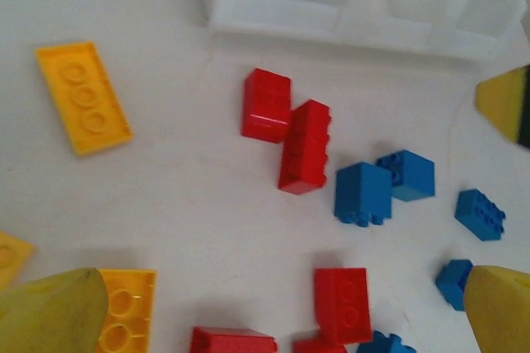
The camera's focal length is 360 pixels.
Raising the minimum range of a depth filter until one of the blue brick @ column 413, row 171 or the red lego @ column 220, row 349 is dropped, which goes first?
the red lego
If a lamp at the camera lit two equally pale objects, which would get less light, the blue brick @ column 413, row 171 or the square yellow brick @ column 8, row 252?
the blue brick
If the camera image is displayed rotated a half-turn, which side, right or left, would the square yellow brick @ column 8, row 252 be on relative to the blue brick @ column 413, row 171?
right
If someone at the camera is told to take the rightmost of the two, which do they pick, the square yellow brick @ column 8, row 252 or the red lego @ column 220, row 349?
the red lego
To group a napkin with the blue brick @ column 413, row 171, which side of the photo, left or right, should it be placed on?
right
